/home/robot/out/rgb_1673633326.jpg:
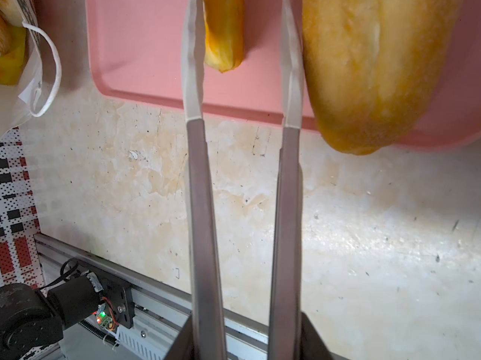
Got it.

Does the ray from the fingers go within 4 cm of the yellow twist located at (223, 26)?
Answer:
no
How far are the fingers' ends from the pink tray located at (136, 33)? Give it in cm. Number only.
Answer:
28.4
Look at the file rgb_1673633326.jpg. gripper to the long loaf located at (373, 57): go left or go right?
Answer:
right
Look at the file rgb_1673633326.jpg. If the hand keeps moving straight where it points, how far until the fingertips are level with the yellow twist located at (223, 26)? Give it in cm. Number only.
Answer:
12.4
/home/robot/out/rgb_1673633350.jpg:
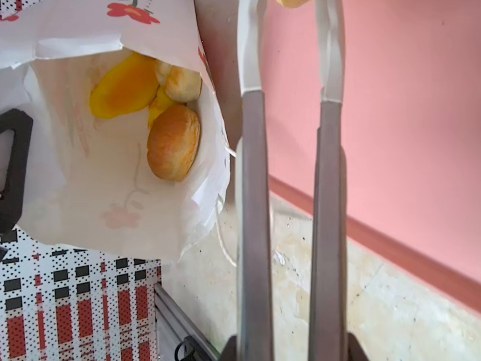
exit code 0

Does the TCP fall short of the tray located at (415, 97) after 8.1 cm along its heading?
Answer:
yes
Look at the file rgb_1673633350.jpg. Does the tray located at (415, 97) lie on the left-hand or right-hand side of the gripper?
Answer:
right
